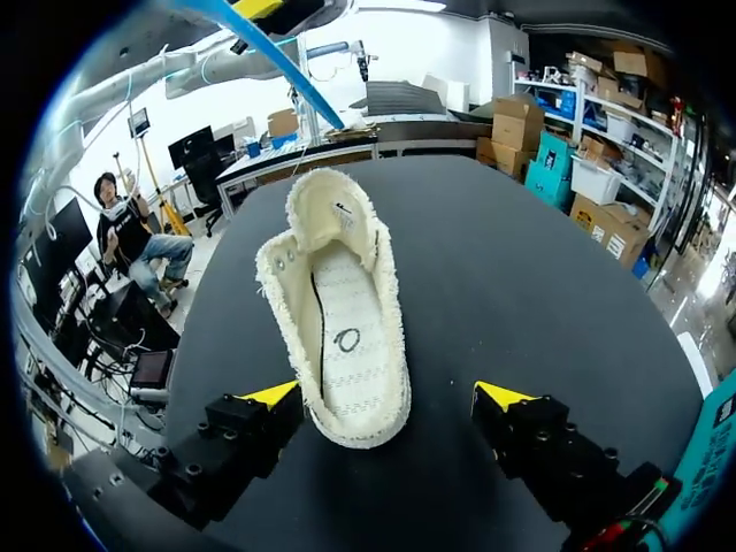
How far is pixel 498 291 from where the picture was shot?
24.9cm

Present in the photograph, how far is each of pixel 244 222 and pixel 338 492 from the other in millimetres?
493

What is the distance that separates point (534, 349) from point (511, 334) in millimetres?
28

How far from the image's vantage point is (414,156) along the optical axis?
2.143ft

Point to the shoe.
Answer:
[345, 332]

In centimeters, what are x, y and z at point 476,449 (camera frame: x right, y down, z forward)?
(6.9, 11.5, 14.2)

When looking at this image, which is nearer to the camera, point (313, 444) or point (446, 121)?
point (313, 444)

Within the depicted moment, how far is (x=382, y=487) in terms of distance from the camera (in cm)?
12.9

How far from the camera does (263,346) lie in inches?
8.55

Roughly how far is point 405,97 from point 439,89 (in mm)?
529

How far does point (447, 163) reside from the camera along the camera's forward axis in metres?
0.596

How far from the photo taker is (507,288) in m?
0.252

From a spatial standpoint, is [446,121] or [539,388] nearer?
[539,388]

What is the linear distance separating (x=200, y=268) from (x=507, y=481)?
2.483 meters

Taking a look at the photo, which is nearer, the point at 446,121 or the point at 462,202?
the point at 462,202

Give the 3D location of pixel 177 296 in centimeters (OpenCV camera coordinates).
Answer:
(-179.0, 2.7, 153.2)

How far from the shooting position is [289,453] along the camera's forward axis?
0.479 ft

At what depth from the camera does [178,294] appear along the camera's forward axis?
1544 mm
